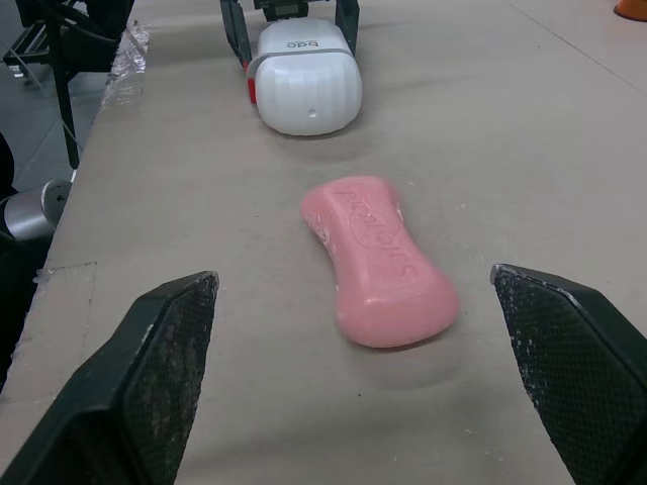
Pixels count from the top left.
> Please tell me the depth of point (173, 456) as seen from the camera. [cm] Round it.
I'd say 7 cm.
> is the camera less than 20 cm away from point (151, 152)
Nope
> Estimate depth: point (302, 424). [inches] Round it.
It's roughly 5 in from the lens.
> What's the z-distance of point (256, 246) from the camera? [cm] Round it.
The depth is 19 cm.
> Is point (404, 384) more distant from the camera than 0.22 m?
Nope
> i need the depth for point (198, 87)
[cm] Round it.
It's 31 cm away.
